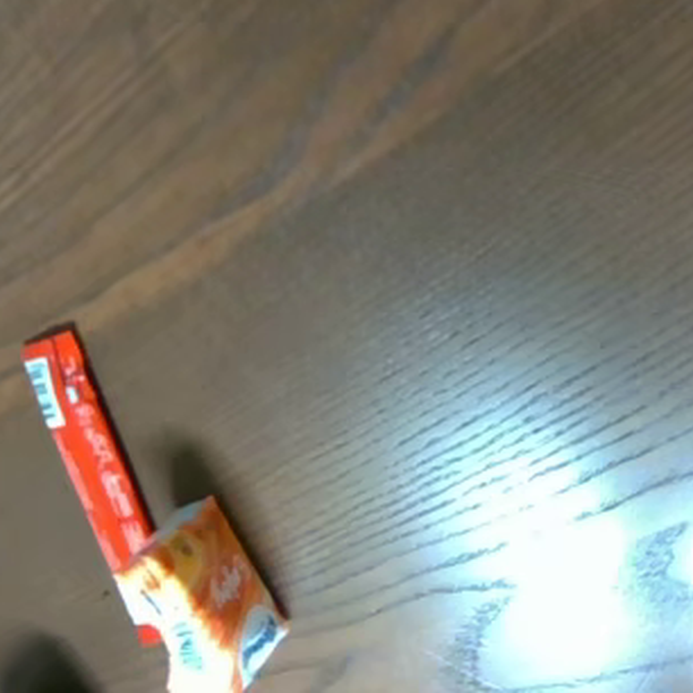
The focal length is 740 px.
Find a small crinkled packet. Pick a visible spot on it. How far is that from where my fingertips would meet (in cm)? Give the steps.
Where the fingertips would meet: at (338, 552), depth ≈ 9.5 cm
Small crinkled packet: at (193, 589), depth ≈ 29.6 cm
Forward = object depth − fingertip depth = 29.6 − 9.5 = 20.1 cm
Right of the fingertips ≈ -5.9 cm
Down from the fingertips ≈ 9.0 cm
Distance = √(forward² + right² + down²) = √(20.1² + (-5.9)² + 9.0²) = 22.8 cm
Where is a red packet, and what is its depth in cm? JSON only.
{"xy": [57, 365], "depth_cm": 33.8}
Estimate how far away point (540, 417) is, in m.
0.28
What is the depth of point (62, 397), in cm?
33.8
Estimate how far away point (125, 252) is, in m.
0.32
